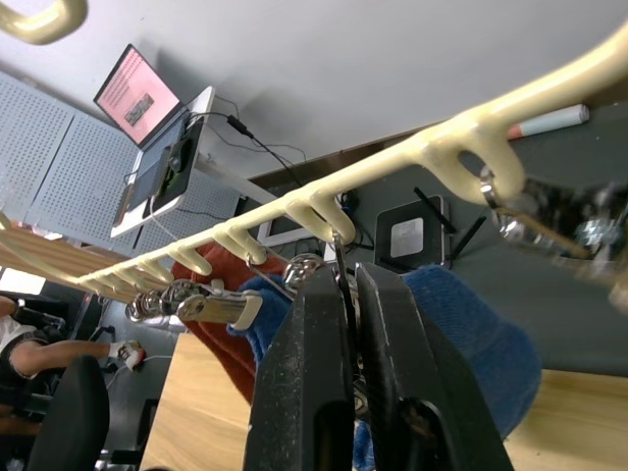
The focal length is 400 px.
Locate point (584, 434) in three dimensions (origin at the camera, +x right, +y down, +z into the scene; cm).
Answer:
(16.8, 12.4, 24.5)

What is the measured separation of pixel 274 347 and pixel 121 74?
4.464 ft

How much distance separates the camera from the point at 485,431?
0.059 m

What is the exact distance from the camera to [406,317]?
7.3cm

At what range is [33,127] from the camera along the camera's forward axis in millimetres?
1431

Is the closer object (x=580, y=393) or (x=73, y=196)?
(x=580, y=393)

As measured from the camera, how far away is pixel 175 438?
0.574m

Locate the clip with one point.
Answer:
(339,260)

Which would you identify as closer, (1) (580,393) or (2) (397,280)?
(2) (397,280)

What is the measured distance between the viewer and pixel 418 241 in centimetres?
105.0

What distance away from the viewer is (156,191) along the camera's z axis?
1096mm

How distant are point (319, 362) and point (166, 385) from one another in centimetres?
67.6

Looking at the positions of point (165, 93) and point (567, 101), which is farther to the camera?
point (165, 93)

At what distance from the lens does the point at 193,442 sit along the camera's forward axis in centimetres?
53.6

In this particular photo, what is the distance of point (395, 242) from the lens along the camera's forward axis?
1098 mm

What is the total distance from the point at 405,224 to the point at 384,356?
105.8cm

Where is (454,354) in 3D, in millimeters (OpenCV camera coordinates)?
(24, 20, 68)
